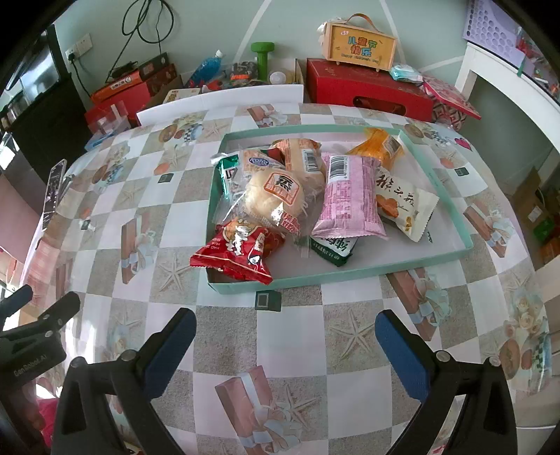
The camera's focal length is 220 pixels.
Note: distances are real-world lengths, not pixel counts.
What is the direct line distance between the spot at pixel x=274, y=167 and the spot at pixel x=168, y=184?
The distance of the spot at pixel x=274, y=167 from the spot at pixel x=168, y=184 is about 18.7 cm.

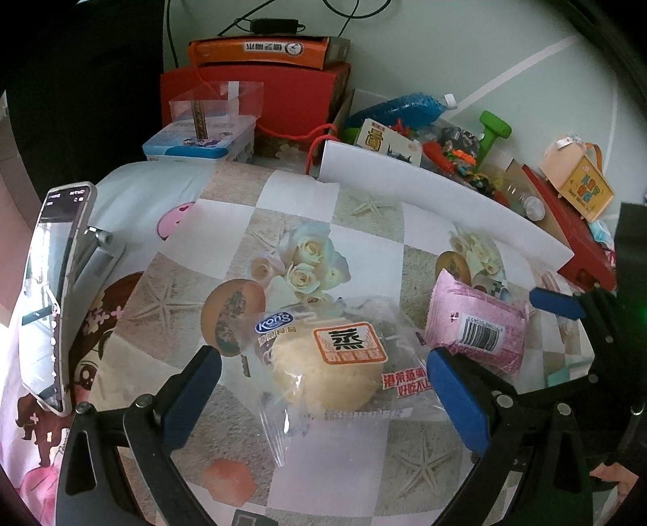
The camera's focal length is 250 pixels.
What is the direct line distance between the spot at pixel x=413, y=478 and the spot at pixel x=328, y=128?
The distance of the spot at pixel x=413, y=478 from the spot at pixel x=328, y=128 is about 34.7 cm.

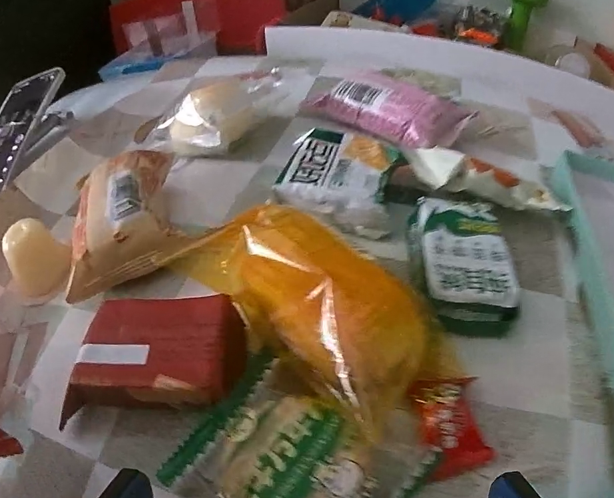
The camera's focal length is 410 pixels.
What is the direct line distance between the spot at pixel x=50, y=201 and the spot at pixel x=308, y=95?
The distance of the spot at pixel x=50, y=201 from the spot at pixel x=308, y=95 is about 21.6 cm.

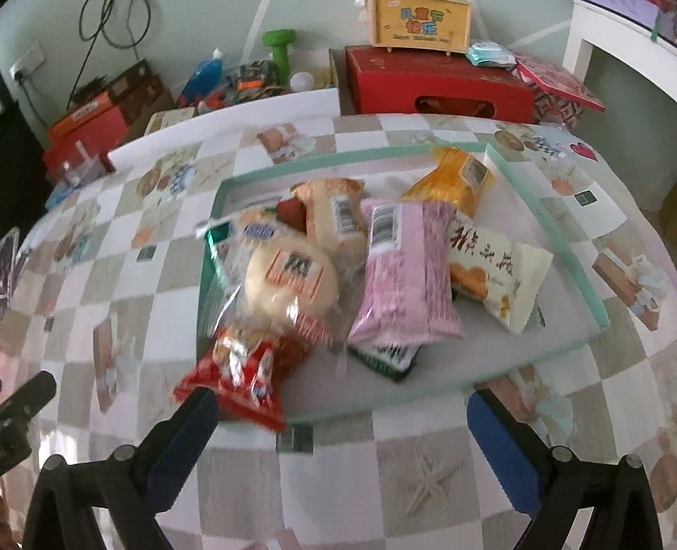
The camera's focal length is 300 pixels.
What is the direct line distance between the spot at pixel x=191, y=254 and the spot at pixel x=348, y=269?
The distance of the spot at pixel x=191, y=254 from the spot at pixel x=348, y=269 is about 16.4 cm.

